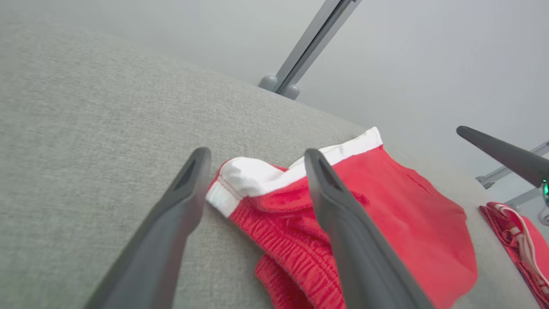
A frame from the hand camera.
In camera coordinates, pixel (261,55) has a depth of 22.3 inches.
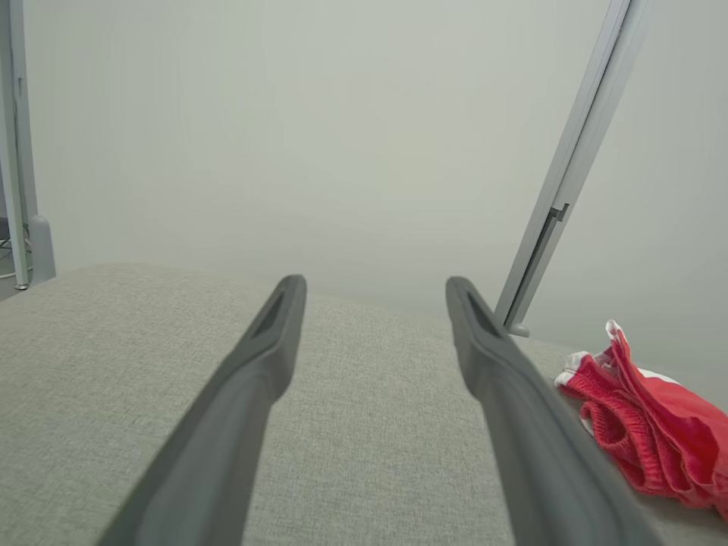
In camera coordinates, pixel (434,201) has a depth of 27.0 inches.
